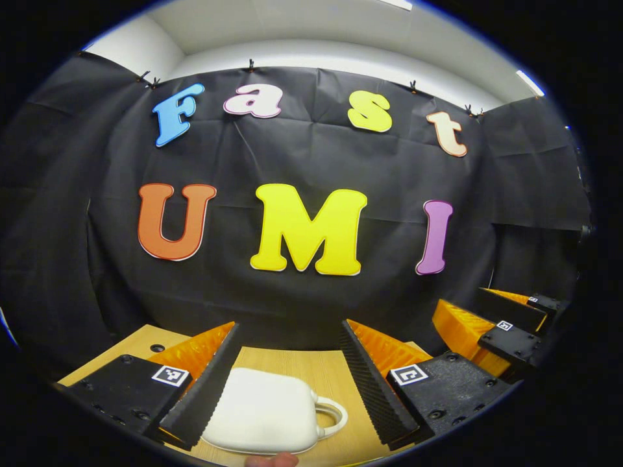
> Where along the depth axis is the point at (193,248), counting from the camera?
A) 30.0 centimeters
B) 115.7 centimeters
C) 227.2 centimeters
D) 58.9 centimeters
D) 58.9 centimeters
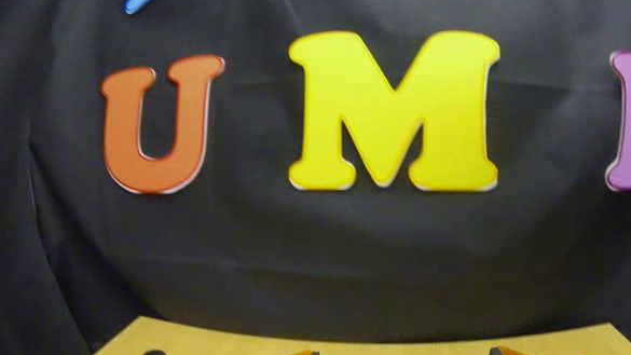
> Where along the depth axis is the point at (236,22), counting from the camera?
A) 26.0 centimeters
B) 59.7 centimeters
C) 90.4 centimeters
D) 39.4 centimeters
B) 59.7 centimeters
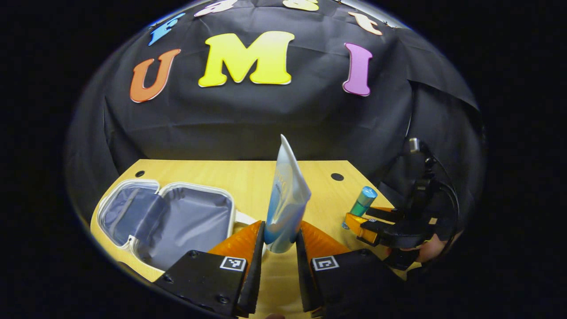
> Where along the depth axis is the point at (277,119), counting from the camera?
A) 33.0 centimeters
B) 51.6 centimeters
B) 51.6 centimeters
